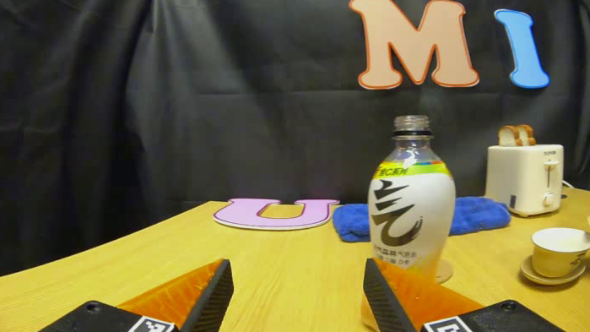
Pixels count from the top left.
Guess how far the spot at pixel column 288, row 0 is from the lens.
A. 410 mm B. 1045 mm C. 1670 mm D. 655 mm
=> D.
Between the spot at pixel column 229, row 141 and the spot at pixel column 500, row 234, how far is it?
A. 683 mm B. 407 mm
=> A.
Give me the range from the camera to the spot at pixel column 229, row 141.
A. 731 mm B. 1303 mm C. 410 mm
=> A.
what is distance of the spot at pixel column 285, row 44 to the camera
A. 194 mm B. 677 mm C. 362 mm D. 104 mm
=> B.
